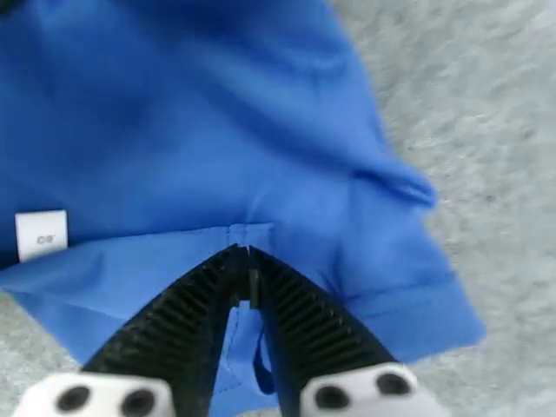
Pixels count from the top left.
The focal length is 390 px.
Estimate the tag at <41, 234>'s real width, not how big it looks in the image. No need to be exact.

Around 2cm, I'd say.

